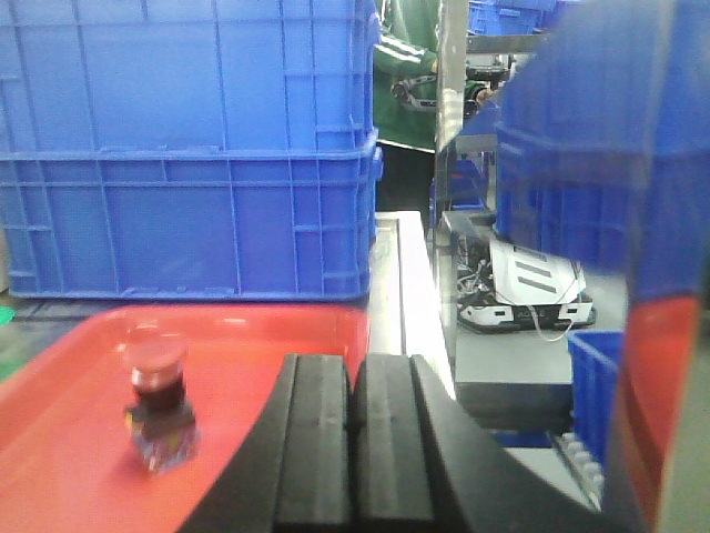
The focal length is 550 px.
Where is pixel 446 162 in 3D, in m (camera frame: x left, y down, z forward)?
(-0.139, -0.129, 0.821)

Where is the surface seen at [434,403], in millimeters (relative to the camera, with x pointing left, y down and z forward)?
(-14, 27, 94)

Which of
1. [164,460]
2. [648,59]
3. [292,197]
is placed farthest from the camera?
[292,197]

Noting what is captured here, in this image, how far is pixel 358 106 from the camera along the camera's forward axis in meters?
0.551

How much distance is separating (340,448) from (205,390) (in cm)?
37.7

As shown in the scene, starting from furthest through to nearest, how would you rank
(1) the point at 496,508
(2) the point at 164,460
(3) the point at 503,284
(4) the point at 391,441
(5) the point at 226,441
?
(3) the point at 503,284 → (5) the point at 226,441 → (2) the point at 164,460 → (4) the point at 391,441 → (1) the point at 496,508

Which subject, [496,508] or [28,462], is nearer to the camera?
[496,508]

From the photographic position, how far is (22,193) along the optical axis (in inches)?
23.28

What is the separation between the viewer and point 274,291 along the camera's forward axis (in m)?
0.605

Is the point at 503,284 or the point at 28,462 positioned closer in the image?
the point at 28,462

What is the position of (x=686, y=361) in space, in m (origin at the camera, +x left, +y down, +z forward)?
(-0.109, 0.037, 0.181)

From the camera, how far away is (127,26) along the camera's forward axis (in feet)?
1.754

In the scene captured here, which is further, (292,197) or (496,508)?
(292,197)

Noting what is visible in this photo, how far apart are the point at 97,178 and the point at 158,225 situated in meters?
0.078

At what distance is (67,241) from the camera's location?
1.986ft

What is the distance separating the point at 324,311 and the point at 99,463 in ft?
0.703

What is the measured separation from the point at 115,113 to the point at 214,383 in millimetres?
303

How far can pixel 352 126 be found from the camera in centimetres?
54.7

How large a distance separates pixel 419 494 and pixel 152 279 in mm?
585

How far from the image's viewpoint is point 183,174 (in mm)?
572

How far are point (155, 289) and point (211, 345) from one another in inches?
5.95

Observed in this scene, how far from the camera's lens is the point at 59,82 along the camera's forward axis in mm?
556

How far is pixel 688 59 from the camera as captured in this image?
0.579 feet
